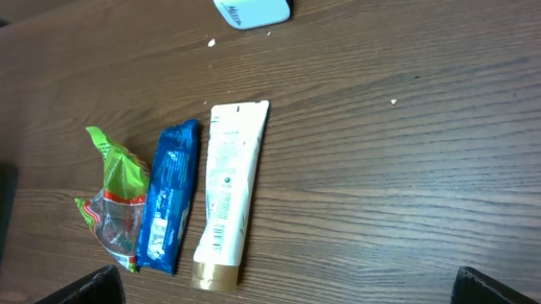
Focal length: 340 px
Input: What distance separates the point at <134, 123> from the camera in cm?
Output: 51.0 cm
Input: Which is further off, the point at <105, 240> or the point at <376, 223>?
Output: the point at <105, 240>
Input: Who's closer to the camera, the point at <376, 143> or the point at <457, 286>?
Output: the point at <457, 286>
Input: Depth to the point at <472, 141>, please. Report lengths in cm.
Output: 29.5 cm
